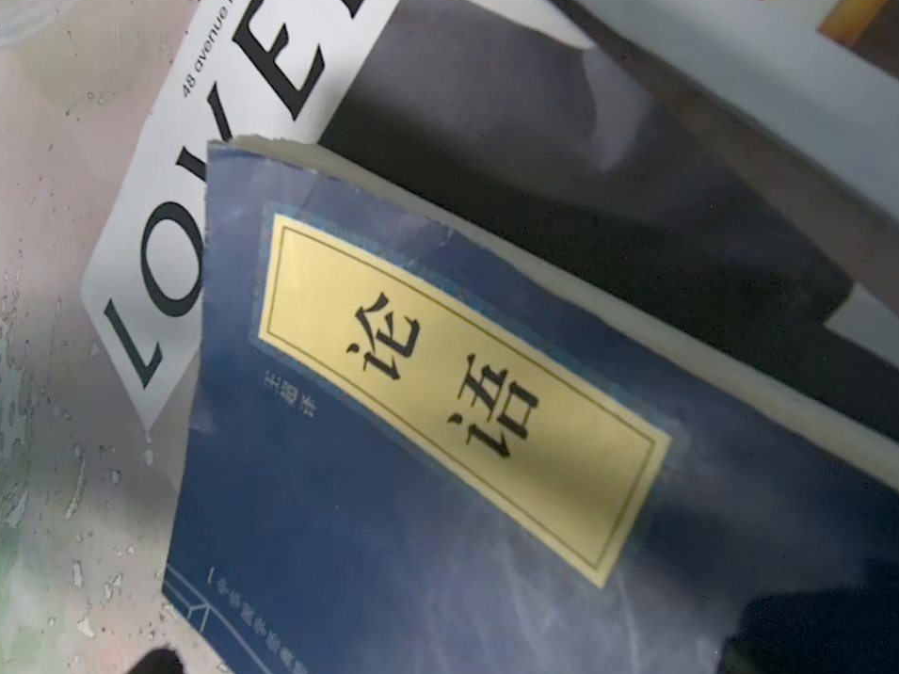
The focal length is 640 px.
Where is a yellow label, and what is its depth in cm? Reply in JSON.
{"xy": [521, 425], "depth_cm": 11.0}
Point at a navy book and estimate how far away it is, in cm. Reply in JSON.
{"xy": [589, 599], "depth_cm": 10.6}
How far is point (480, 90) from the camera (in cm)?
13.7
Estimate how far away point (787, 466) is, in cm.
8.9
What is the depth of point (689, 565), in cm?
9.7
